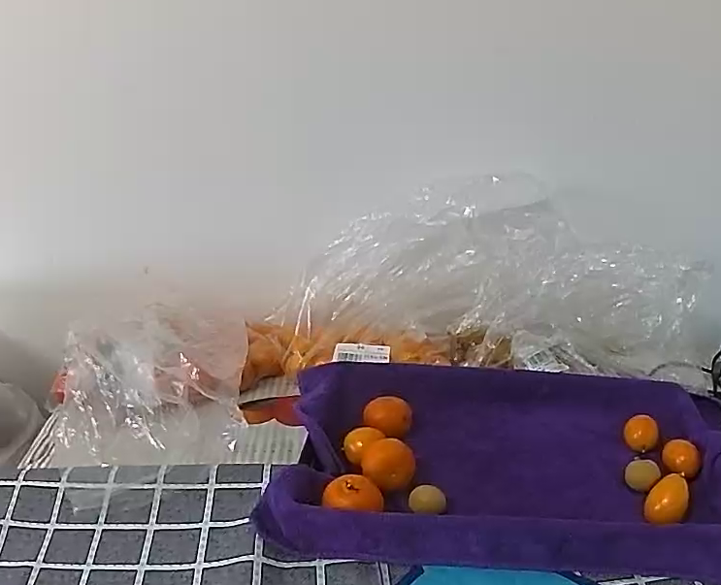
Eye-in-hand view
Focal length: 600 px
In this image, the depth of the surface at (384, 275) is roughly 61 centimeters.
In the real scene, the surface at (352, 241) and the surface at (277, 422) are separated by 19 centimeters, point to point.
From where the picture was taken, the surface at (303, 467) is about 40 centimeters away.
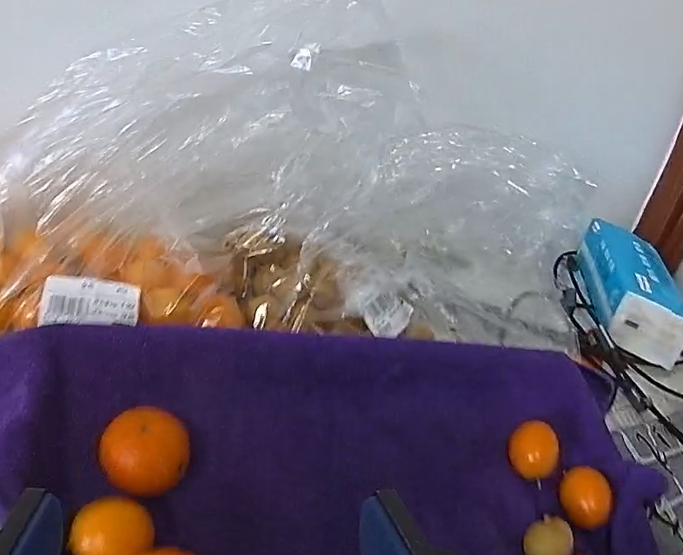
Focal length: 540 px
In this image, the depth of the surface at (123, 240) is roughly 29 centimeters.
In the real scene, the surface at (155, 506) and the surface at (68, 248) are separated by 16 centimeters, point to point.
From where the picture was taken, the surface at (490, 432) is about 31 centimeters away.
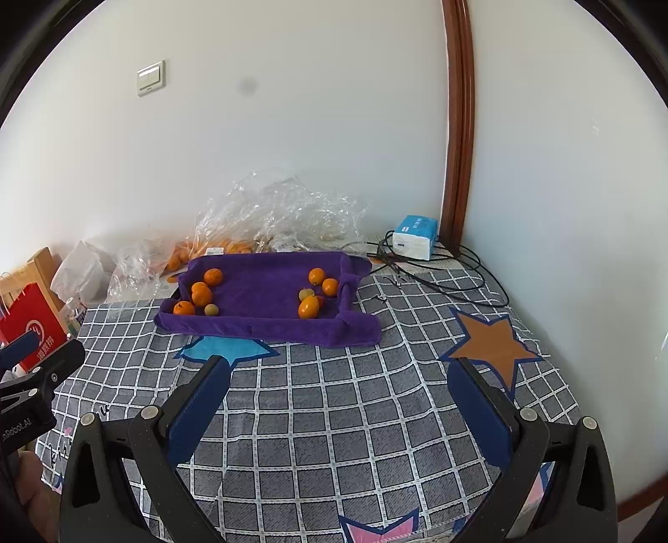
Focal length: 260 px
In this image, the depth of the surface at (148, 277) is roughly 46 centimeters.
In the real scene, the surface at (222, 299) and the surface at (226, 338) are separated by 10 centimeters, point to point.
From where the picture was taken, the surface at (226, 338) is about 38 centimeters away.
